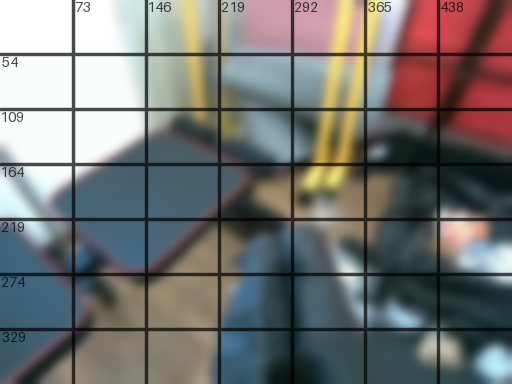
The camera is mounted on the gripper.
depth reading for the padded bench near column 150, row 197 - 22.1 in
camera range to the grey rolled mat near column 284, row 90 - 43.1 in
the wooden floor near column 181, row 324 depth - 34.1 in
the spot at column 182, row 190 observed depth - 22.4 in
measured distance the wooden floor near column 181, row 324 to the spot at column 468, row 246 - 30.0 in
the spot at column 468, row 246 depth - 33.5 in
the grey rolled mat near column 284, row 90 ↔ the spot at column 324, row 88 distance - 5.0 in
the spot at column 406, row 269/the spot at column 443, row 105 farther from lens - the spot at column 443, row 105
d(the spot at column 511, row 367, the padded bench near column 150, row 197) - 33.6 in
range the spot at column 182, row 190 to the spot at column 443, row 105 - 36.4 in
